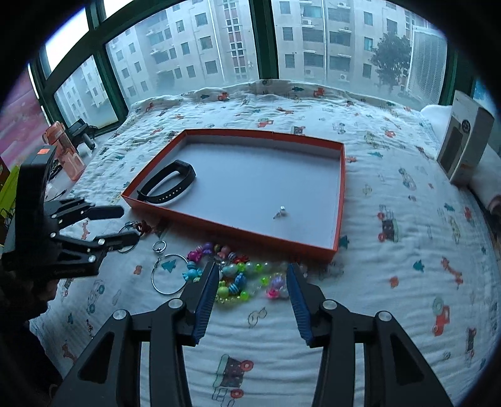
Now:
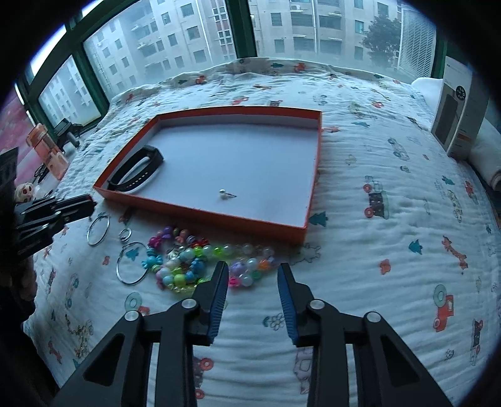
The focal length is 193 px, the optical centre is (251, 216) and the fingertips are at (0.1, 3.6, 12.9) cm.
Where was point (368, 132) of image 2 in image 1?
[381, 162]
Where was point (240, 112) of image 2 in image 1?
[269, 137]
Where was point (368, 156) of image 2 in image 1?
[381, 186]
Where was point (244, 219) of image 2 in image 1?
[280, 240]
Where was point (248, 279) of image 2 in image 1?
[286, 291]
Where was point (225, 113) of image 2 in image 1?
[254, 137]
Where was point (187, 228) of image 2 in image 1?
[227, 245]
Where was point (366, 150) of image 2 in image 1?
[379, 180]
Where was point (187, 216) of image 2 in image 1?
[225, 233]
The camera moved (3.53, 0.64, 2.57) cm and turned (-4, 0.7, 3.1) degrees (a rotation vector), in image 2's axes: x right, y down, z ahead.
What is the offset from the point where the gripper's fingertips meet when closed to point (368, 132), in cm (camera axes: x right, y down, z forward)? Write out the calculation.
Match in image 1: (381, 162)
Lens distortion: too large to triangulate
Depth by eye: about 23.5 cm
Right of the camera: about 18.0 cm
Down from the camera: about -12.9 cm
Offset = (right, down, depth) - fingertips = (18.0, -12.9, 23.5) - (0.1, 3.6, 12.9) = (17.9, -16.5, 10.6) cm
Would closing now pinch that exact spot? no
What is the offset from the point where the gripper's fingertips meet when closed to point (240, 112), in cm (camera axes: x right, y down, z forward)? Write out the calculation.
Match in image 1: (269, 137)
Lens distortion: too large to triangulate
Depth by eye: about 26.5 cm
Right of the camera: about -1.6 cm
Down from the camera: about -16.0 cm
Offset = (right, down, depth) - fingertips = (-1.6, -16.0, 26.5) - (0.1, 3.6, 12.9) = (-1.7, -19.6, 13.6) cm
Would closing now pinch that exact spot? no
